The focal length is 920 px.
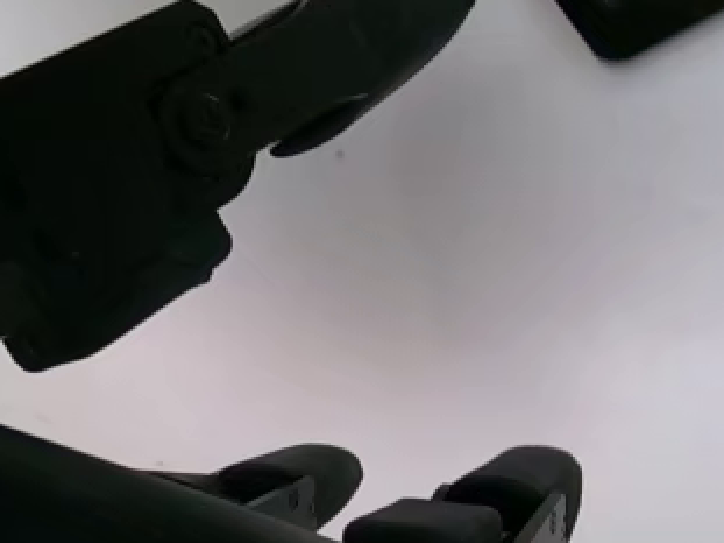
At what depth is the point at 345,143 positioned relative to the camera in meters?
0.26

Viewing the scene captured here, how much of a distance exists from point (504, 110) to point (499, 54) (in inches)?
0.67

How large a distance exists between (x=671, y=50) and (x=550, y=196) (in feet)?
0.18

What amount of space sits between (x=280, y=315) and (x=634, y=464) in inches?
5.90

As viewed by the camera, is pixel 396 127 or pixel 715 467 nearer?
pixel 396 127

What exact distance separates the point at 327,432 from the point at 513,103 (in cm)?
18.7

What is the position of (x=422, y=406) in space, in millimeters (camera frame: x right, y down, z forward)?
(23, 52, 352)

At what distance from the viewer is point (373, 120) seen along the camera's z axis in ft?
0.82

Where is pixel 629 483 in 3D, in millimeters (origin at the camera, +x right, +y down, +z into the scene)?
(107, 85, 365)

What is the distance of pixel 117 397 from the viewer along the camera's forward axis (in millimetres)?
386

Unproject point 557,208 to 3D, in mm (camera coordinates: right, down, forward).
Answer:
(54, -17, 260)

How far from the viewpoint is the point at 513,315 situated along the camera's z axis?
0.981 ft

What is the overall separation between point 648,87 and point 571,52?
0.02 metres

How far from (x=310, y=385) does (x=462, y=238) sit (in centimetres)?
10.7

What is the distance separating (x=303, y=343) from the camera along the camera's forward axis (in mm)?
333

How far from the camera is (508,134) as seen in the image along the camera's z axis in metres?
0.24

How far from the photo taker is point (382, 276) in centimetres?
29.7

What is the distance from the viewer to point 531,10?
21.6cm

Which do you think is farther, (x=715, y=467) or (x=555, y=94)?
(x=715, y=467)

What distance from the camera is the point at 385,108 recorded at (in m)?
0.24
